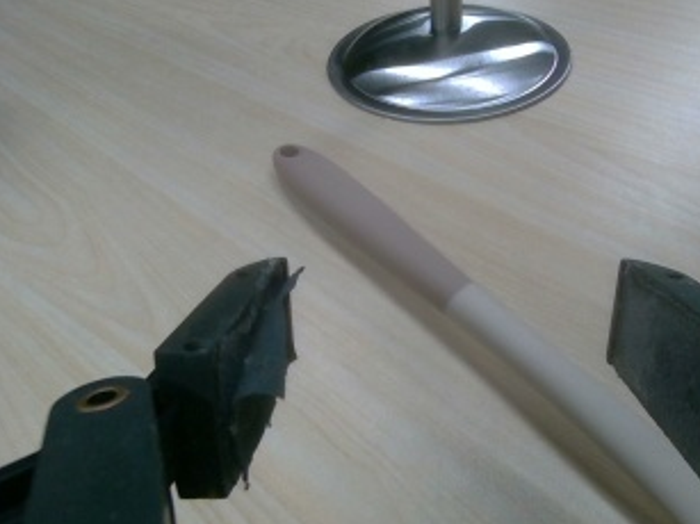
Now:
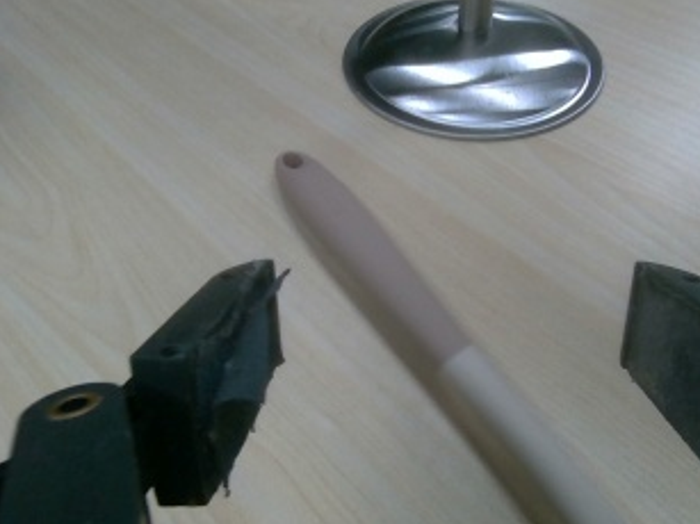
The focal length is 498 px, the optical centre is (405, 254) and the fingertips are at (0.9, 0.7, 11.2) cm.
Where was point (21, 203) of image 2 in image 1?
[35, 218]
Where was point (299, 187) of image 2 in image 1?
[297, 173]
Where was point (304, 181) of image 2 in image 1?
[301, 167]
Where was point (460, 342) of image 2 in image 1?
[461, 282]
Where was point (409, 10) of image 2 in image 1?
[384, 20]
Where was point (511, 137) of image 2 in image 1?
[490, 117]
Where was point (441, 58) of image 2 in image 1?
[419, 58]
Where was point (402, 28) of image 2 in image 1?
[380, 37]
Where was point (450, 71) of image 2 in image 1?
[428, 68]
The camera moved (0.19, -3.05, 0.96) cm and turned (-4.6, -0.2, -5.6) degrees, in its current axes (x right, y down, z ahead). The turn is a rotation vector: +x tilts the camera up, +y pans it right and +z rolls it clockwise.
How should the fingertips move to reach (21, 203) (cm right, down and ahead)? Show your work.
Match in image 1: (35, 218)
Lens distortion: small
Corrected for the turn = (35, 218) rotated by (4.6, 0.2, 5.6) degrees = (41, 141)
Parallax in y = 141 - 203 = -62 px
Pixels from centre = 141 - 254 = -113 px
Depth = (focal length * move down - pixels from centre * move ahead) / parallax = (498 * (-3.05) - (-113) * 0.96) / (-62) = (-1518.9 - (-108.48)) / (-62) = -1410.42 / (-62) = 22.7 cm
Right of the camera ~ -17.7 cm
Down from the camera ~ -2.4 cm
Offset = (right, down, depth) - fingertips = (-17.7, -2.4, 22.7) - (0.9, 0.7, 11.2) = (-18.6, -3.1, 11.5) cm
Between the fingers? no
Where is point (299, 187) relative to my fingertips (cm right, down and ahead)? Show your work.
Match in image 1: (297, 173)
Lens distortion: small
Corrected for the turn = (297, 173) rotated by (4.6, 0.2, 5.6) degrees = (307, 121)
Parallax in y = 121 - 187 = -66 px
Pixels from centre = 121 - 254 = -133 px
Depth = (focal length * move down - pixels from centre * move ahead) / parallax = (498 * (-3.05) - (-133) * 0.96) / (-66) = (-1518.9 - (-127.68)) / (-66) = -1391.22 / (-66) = 21.1 cm
Right of the camera = (x - centre x) * depth / focal length = (299 - 405) * 21.1 / 498 = -4.5 cm
Down from the camera = (y - centre y) * depth / focal length = (187 - 254) * 21.1 / 498 = -2.8 cm
Offset = (right, down, depth) - fingertips = (-4.5, -2.8, 21.1) - (0.9, 0.7, 11.2) = (-5.4, -3.5, 9.9) cm
Between the fingers? no
